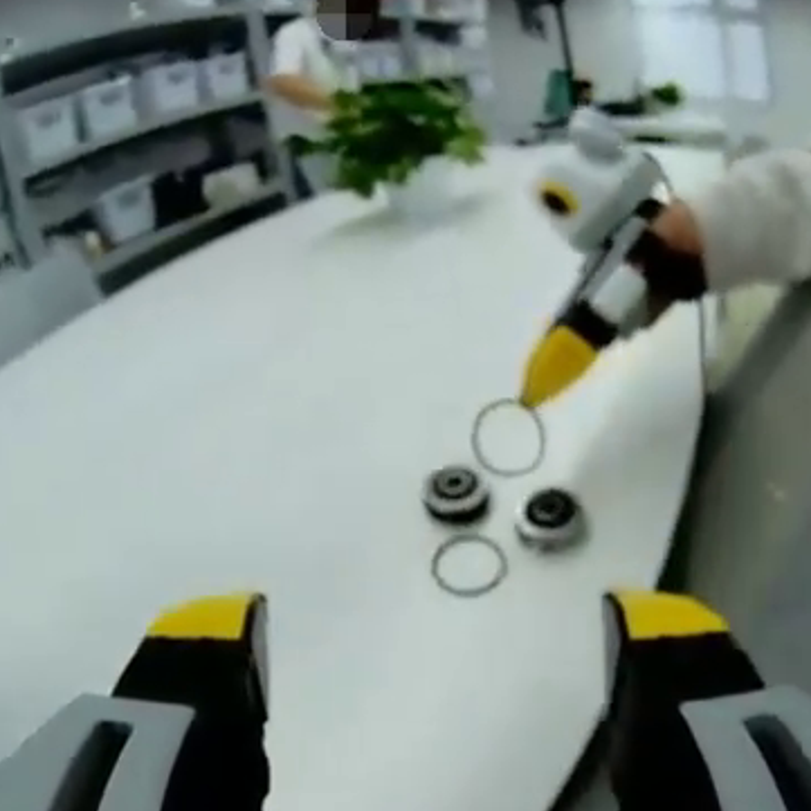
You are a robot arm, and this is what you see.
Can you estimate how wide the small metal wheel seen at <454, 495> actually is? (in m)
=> Approx. 0.04 m.
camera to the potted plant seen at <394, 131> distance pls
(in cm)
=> Approx. 82 cm.
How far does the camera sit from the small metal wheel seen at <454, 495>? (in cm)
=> Approx. 30 cm.
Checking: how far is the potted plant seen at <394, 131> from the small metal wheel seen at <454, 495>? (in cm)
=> Approx. 75 cm.
